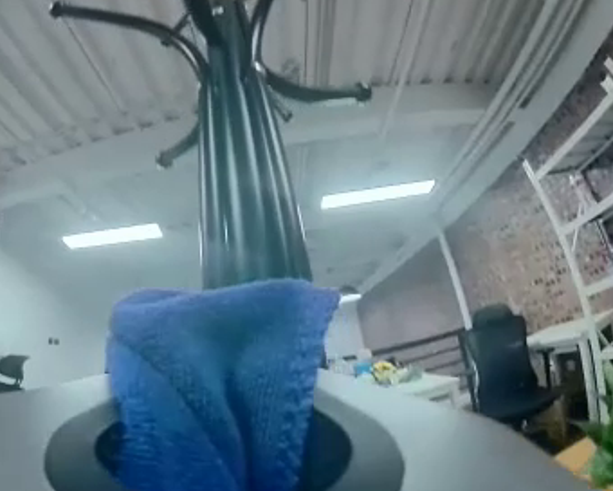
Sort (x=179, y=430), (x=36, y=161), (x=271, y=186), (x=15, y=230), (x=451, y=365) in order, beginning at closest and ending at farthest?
1. (x=179, y=430)
2. (x=271, y=186)
3. (x=36, y=161)
4. (x=15, y=230)
5. (x=451, y=365)

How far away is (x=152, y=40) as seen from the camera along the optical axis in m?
1.31

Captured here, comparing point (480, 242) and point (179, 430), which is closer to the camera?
point (179, 430)

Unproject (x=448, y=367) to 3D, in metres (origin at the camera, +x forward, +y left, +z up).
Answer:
(3.780, -2.086, -1.731)

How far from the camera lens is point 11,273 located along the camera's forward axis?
2135 millimetres

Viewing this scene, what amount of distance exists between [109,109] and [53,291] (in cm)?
302.0

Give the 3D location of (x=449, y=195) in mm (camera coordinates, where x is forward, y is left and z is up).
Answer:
(3716, -2001, 647)

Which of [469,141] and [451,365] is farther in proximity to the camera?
[451,365]

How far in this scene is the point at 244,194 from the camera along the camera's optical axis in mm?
142

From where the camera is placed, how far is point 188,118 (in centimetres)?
200.0

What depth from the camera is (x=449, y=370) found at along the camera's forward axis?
12.366ft

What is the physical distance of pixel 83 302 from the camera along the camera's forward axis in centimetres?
350.0

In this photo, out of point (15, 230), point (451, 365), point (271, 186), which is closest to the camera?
point (271, 186)

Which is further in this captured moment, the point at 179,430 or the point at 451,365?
the point at 451,365

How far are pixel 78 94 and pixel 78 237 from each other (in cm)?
154.4

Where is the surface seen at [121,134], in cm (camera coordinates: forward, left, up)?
(192.6, 160.5, 99.7)

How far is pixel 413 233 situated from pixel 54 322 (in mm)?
5824

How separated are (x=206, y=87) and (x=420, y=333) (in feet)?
17.74

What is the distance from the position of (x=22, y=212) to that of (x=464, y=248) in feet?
19.60

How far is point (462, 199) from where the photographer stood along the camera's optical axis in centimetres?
350.5

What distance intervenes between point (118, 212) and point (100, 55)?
2277 mm

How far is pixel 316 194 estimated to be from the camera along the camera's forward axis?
12.112ft

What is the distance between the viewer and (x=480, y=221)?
330.7cm
